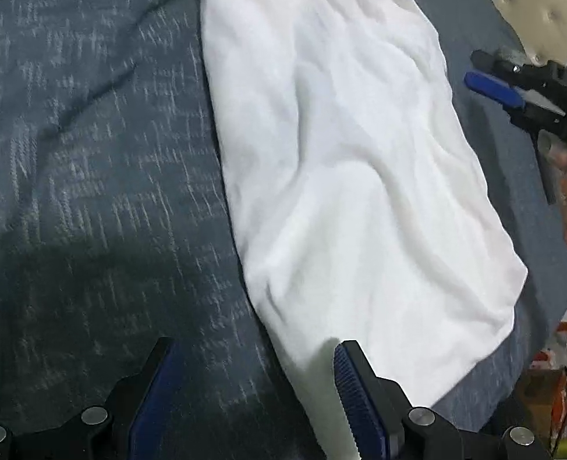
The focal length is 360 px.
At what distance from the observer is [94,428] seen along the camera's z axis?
62mm

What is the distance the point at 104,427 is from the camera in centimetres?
6.4

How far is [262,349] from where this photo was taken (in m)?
0.156

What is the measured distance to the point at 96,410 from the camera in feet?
0.226

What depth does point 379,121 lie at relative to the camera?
0.205 meters

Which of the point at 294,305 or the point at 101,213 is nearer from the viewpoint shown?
the point at 101,213

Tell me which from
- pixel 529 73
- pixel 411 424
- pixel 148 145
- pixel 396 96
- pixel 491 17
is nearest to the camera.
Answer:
pixel 411 424

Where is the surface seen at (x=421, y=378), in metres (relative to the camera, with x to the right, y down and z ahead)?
(0.086, 0.089, 0.194)

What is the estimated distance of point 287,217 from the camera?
16.3 centimetres

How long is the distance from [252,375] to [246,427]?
0.96 inches

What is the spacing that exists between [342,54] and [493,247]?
18.3 centimetres

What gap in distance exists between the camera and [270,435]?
0.149m

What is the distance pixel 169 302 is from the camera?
0.135m

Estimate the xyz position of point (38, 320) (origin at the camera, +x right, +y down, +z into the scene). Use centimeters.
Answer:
(-8.5, 3.0, 10.1)

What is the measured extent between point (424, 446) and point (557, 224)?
28.24 inches

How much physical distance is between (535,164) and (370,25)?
1.584 ft

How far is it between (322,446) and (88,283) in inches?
4.93

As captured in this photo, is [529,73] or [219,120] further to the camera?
[529,73]

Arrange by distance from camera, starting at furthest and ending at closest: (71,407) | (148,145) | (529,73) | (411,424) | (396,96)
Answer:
(529,73) → (396,96) → (148,145) → (71,407) → (411,424)

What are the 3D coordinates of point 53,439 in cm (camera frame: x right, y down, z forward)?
(-5.2, 4.8, 5.9)

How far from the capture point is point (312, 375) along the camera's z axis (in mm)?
148

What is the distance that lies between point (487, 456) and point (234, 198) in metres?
0.137

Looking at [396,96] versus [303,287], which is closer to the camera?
[303,287]
